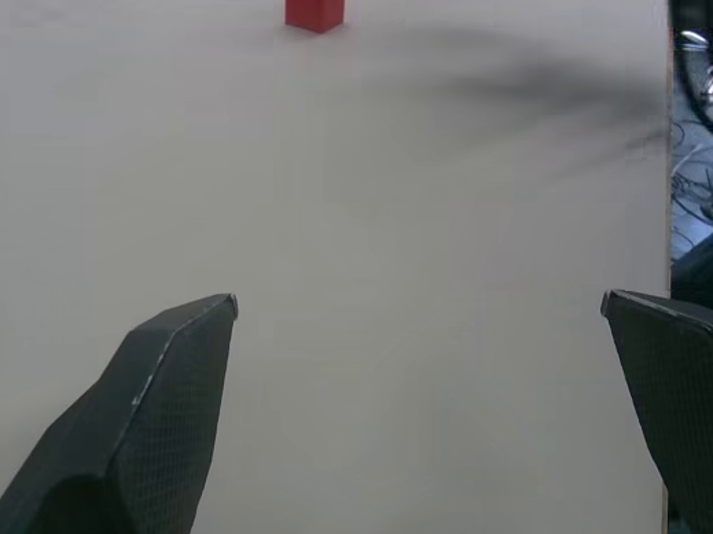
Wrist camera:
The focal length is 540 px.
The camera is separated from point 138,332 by 0.07 m.
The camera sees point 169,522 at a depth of 0.07 m.
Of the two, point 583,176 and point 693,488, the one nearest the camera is point 693,488.
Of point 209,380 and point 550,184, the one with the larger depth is point 550,184.
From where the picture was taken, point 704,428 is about 0.07 m away.
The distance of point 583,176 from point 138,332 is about 0.22 m.
